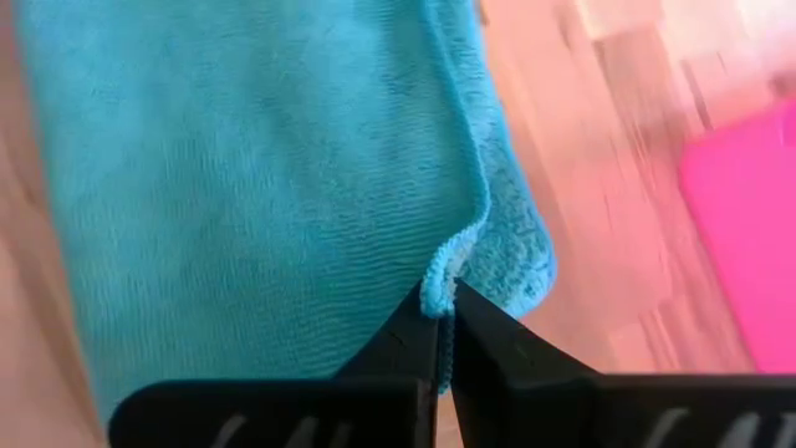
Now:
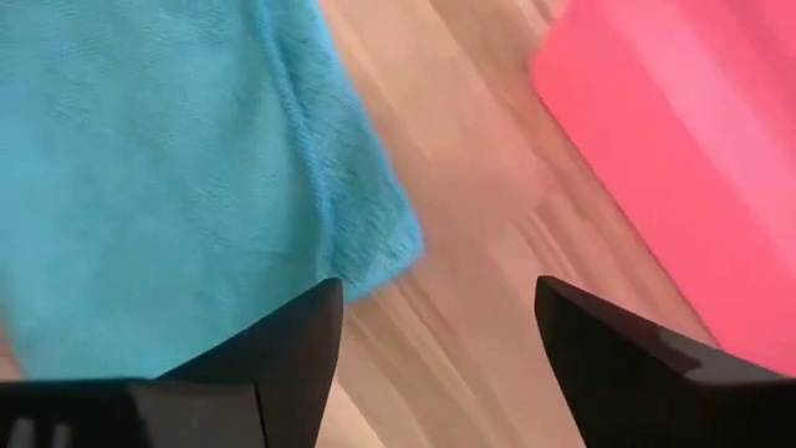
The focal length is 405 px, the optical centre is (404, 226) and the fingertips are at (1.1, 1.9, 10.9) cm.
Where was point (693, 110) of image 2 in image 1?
out of view
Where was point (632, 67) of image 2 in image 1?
out of view
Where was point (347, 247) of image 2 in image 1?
[483, 276]
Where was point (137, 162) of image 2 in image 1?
[255, 136]
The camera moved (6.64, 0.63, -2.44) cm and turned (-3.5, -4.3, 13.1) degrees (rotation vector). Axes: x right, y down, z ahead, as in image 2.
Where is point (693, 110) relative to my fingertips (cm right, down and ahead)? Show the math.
Match in image 1: out of view, so can't triangulate
Depth by eye ≈ 12.8 cm
Right of the camera ≈ 9.3 cm
Down from the camera ≈ -3.7 cm
Offset = (right, down, depth) - fingertips = (9.3, -3.7, 12.8) - (1.1, 1.9, 10.9) = (8.2, -5.6, 1.9) cm
Is that point where the fingertips would close? no
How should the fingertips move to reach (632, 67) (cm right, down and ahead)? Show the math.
Match in image 1: out of view, so can't triangulate
Depth by eye ≈ 13.0 cm
Right of the camera = (x - centre x) · depth / focal length = (632 - 404) · 13.0 / 405 = 7.3 cm
Down from the camera = (y - centre y) · depth / focal length = (67 - 226) · 13.0 / 405 = -5.1 cm
Offset = (right, down, depth) - fingertips = (7.3, -5.1, 13.0) - (1.1, 1.9, 10.9) = (6.2, -7.0, 2.1) cm
Is that point where the fingertips would close? no
